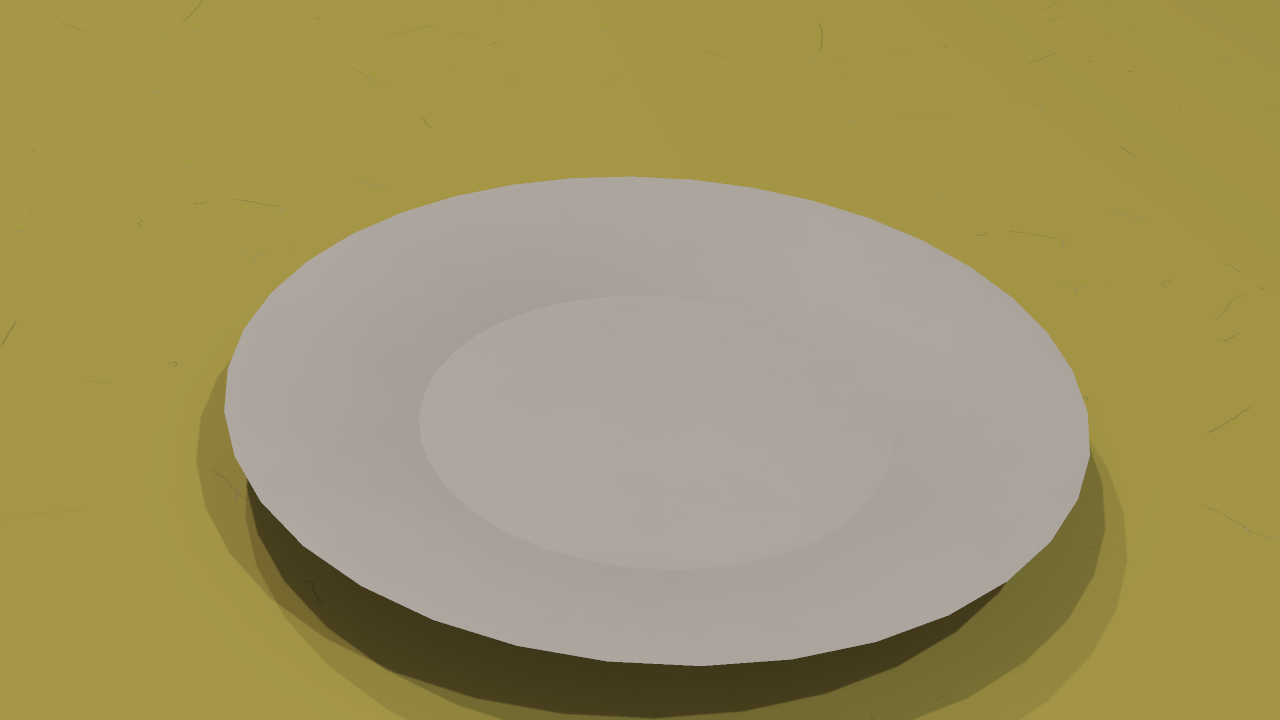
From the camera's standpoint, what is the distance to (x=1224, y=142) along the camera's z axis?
48.7 centimetres

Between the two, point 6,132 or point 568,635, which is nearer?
point 568,635

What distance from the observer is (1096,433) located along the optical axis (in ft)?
1.18

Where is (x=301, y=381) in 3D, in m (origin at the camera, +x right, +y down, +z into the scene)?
(-0.068, 0.004, 0.339)

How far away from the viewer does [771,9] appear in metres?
0.56

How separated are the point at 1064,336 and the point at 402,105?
0.20 meters

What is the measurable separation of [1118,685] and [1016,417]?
6.5cm

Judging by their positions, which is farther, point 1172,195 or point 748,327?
point 1172,195

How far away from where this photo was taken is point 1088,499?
34.0 centimetres

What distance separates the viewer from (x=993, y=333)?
0.36 metres

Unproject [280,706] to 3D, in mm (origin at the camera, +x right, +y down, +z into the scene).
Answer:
(-60, 58, 281)

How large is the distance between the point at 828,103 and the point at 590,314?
0.482ft

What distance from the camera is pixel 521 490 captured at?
327 mm

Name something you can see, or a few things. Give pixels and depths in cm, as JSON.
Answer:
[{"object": "plate", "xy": [657, 421], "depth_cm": 34.8}]

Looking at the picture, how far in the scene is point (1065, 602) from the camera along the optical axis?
1.026 feet

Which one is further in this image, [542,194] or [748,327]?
[542,194]

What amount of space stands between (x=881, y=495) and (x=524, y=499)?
7.0 centimetres

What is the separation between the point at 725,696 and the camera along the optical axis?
288 mm
